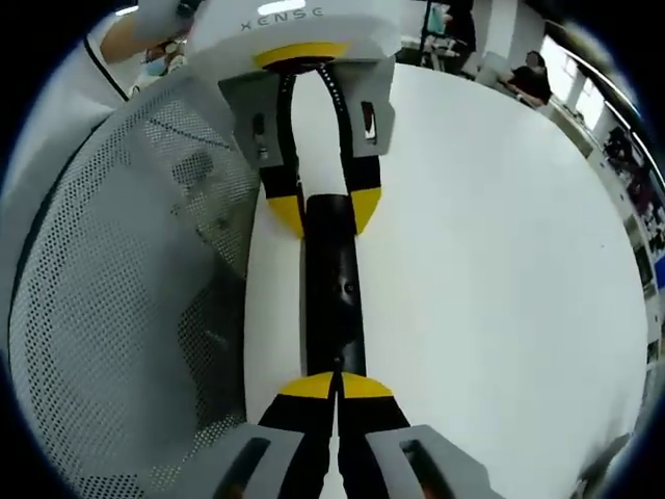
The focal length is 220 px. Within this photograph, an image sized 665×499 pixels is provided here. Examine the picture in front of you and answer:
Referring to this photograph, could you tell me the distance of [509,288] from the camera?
0.518 feet

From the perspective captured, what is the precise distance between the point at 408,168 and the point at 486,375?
0.717 feet

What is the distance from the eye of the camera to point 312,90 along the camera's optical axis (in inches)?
12.47

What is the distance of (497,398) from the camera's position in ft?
0.39

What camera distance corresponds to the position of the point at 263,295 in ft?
0.54

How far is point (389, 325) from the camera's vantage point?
0.15 meters

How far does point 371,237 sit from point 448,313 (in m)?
0.09

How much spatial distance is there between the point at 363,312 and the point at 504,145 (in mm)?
391

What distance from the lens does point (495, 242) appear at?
177 mm

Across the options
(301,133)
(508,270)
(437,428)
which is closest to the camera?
(437,428)

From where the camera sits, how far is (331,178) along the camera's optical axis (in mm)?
211

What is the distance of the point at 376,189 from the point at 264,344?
135 millimetres

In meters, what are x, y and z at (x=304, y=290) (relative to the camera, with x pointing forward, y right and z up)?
(0.164, -0.022, -0.018)

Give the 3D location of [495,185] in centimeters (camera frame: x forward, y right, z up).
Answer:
(21.0, 20.5, 10.3)

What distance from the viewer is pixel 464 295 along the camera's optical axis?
0.519ft

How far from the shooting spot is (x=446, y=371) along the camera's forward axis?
13.5 cm

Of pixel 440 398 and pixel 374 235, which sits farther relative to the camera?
pixel 374 235

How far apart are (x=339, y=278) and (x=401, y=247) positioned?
0.06 meters

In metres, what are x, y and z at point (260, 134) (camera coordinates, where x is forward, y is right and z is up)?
(0.109, -0.044, 0.079)

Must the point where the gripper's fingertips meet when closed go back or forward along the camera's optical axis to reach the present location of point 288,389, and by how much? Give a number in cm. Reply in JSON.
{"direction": "back", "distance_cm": 4.4}

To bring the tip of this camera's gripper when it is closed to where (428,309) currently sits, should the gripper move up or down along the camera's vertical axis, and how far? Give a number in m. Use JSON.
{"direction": "up", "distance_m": 0.023}

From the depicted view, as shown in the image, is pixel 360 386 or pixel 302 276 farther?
pixel 302 276

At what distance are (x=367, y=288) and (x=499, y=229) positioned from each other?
6.41 inches

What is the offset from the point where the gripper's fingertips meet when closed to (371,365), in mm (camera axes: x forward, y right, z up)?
(13, 15, -13)

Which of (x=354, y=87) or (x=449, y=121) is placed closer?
(x=354, y=87)

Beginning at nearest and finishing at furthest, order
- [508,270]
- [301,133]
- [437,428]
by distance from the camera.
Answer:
[437,428] → [508,270] → [301,133]

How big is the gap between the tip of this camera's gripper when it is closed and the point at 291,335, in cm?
4.8
